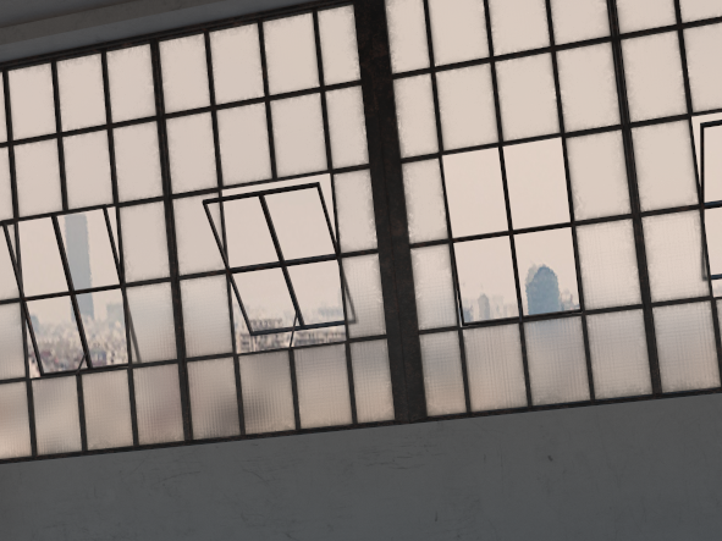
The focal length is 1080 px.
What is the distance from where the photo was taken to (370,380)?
560cm

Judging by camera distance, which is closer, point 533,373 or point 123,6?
point 533,373

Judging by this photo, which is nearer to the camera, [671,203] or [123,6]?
[671,203]

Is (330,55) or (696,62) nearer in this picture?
(696,62)

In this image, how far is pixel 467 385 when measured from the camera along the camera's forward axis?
549cm

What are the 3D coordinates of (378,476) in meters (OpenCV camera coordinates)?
(0.09, 1.05, 5.44)

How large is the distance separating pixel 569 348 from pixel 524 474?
666 mm

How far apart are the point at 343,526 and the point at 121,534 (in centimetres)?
122

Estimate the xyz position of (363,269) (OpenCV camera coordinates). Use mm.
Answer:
(11, -4, 5688)

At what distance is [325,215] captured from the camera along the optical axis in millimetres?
5556

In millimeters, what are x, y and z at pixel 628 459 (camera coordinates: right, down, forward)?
(1289, 914, 5223)

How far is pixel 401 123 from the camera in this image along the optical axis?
18.9 feet

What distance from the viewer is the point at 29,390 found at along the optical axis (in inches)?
234

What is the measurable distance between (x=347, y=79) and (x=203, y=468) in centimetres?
219

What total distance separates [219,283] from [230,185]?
0.54 meters

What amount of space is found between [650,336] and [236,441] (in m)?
2.16

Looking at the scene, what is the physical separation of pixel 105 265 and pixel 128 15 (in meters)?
1.34

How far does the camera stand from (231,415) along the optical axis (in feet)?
18.8

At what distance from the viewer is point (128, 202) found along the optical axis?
5.99 m

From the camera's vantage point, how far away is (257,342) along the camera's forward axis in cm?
1207

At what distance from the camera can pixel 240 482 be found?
5578mm
